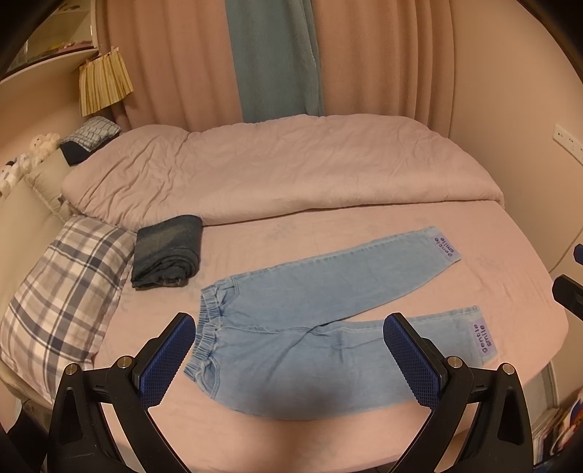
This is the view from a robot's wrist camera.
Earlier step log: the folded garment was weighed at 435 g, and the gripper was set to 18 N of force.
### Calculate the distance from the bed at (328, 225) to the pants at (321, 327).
312 mm

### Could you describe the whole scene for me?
A bed with pale pink bedding fills most of the view, with a pair of blue pants spread out on it and a dark folded garment nearby. Pillows, including a plaid one, lie on the left, and pink and grey-green curtains hang at the back. Black gripper parts with bluish pads reach in from the bottom of the picture.

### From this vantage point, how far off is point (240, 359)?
397 mm

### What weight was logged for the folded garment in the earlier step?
435 g

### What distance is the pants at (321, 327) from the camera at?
439 mm

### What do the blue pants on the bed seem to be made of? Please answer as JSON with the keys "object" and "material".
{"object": "blue pants", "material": "fabric"}

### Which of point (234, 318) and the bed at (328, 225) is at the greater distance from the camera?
the bed at (328, 225)

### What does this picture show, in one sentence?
It shows a robot or hand-held gripper's view of a pink bed with blue pants laid out on it and a dark folded garment beside them.

